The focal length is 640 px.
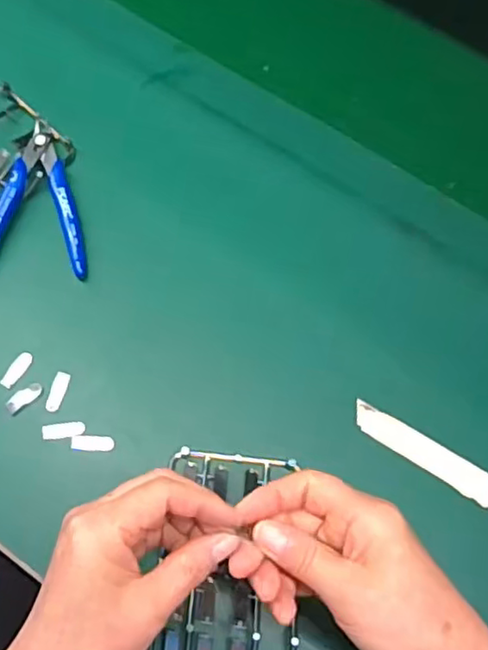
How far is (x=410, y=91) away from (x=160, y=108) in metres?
0.22

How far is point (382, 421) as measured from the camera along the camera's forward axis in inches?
17.17

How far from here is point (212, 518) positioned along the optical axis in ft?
1.01

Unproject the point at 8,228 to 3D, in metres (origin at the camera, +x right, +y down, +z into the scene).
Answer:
(-0.177, -0.067, 0.459)

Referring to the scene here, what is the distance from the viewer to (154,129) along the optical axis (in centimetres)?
50.4

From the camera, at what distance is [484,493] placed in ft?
1.39

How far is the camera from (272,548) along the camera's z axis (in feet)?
1.03

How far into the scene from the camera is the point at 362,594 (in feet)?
0.96

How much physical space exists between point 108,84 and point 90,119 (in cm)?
3.6

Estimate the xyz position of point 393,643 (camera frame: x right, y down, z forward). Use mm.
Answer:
(65, 145, 283)

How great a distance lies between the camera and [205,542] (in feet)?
1.00

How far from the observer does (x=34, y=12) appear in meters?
0.54

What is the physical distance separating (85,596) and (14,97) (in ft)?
1.29

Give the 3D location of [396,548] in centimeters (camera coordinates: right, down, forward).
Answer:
(6.8, 10.6, 29.7)

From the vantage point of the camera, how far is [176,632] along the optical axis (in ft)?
1.21

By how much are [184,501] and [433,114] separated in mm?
433
